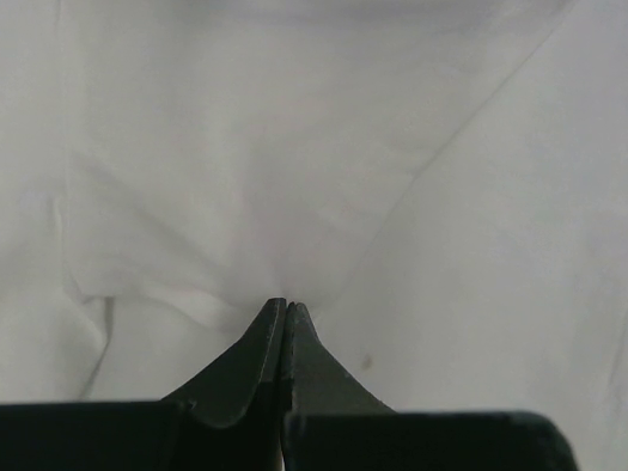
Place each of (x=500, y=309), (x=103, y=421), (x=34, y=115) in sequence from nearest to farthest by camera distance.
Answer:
(x=103, y=421), (x=34, y=115), (x=500, y=309)

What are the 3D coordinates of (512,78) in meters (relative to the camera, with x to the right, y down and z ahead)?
(0.079, -0.062, 0.183)

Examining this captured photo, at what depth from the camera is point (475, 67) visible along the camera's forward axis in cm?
18.1

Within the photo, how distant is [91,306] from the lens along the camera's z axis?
167 mm

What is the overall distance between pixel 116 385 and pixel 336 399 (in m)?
0.12

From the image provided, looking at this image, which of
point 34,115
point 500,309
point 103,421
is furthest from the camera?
point 500,309

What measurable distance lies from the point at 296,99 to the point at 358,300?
7.9cm

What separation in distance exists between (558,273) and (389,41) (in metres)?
0.11

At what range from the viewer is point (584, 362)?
19.0 centimetres

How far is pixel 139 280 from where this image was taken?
0.553ft

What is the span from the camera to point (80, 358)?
16.8 cm

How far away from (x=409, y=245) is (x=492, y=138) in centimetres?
5.4

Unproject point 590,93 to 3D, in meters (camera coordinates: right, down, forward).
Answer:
(0.112, -0.057, 0.187)

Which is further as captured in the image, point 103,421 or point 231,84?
point 231,84

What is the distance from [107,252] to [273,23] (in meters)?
0.10

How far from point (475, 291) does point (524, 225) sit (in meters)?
0.03

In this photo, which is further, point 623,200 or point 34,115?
point 623,200

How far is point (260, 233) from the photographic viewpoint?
0.17m

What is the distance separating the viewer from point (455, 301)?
0.18 m

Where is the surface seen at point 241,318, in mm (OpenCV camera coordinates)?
(-27, 31, 173)

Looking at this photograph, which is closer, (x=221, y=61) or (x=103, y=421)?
(x=103, y=421)

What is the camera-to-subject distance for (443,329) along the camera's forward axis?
182 mm

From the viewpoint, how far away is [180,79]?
0.17m
